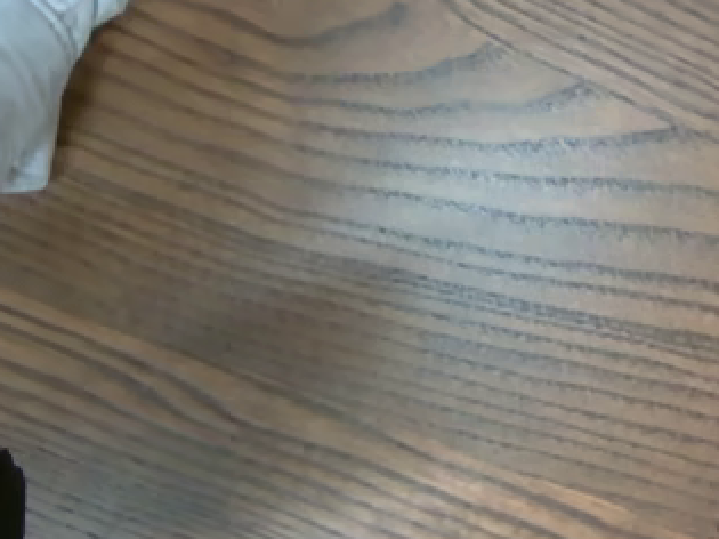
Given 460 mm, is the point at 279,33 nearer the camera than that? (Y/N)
Y

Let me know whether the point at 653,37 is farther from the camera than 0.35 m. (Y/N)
N

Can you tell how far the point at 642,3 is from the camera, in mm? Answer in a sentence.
Looking through the camera, the point at 642,3 is about 224 mm away.

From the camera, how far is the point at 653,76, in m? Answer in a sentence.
The distance from the camera to the point at 653,76 is 0.226 m.

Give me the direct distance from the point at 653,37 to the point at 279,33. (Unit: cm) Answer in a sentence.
The distance from the point at 653,37 to the point at 279,33 is 11.6 cm.

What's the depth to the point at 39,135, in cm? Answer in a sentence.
The distance between the lens and the point at 39,135 is 18.0 cm.

